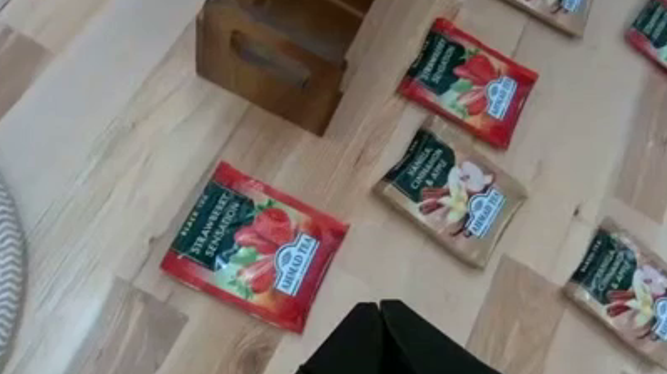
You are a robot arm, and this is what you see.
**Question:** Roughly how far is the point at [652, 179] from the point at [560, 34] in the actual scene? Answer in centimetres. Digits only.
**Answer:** 11.4

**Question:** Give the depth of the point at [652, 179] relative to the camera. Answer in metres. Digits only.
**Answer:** 0.350

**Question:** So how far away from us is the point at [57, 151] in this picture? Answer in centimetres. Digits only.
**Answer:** 27.0

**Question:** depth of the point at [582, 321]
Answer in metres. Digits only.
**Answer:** 0.302

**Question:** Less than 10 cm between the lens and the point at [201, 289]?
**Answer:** Nope.

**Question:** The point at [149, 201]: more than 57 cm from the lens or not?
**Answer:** Nope.

